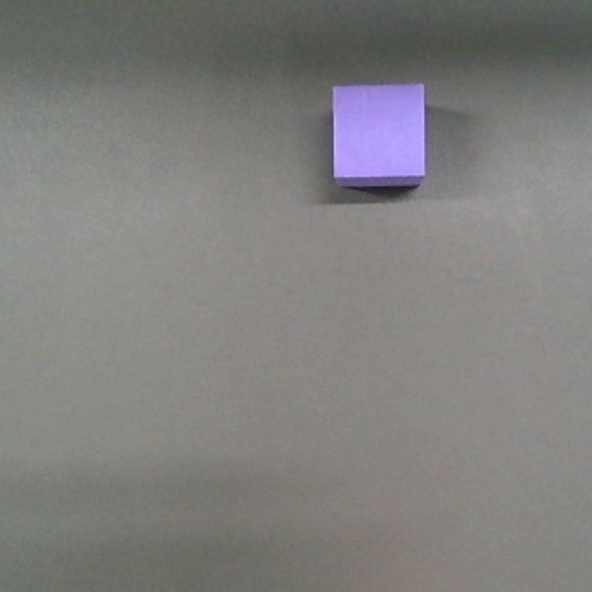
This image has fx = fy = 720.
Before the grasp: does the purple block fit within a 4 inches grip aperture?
Yes
